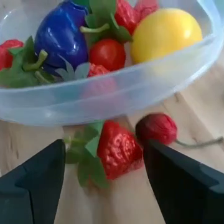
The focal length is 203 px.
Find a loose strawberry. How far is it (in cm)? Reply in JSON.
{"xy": [115, 152], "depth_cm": 10.8}
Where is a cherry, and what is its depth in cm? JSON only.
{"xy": [157, 129], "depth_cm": 11.4}
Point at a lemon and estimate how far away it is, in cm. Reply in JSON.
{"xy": [162, 31], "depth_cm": 11.4}
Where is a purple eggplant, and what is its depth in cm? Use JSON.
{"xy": [59, 34], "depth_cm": 12.4}
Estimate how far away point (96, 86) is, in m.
0.091
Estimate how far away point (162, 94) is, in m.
0.102
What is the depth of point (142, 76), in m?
0.095
